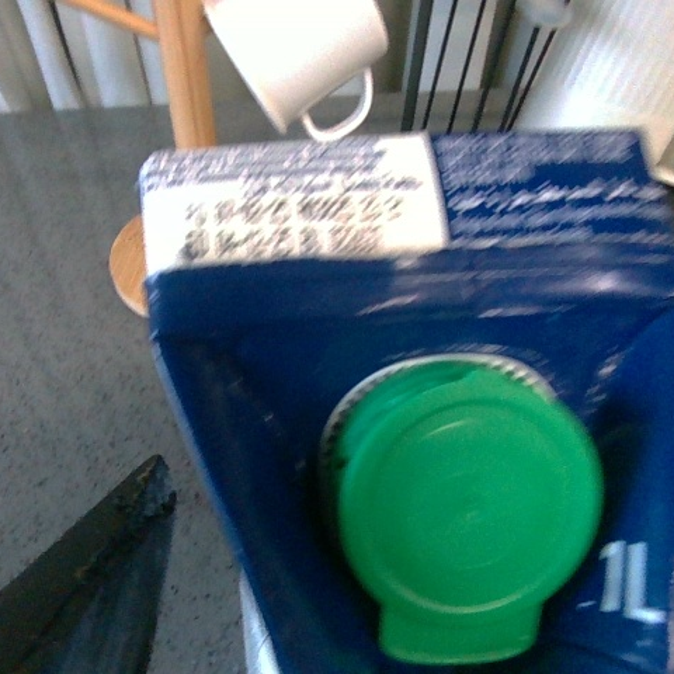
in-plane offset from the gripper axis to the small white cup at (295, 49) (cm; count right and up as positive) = [-1.3, 5.9]
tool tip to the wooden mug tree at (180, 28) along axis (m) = 0.207
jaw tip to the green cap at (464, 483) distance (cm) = 4.7
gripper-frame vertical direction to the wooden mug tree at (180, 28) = up
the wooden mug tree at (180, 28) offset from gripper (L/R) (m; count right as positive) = -0.064
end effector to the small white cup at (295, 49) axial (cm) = 20.2
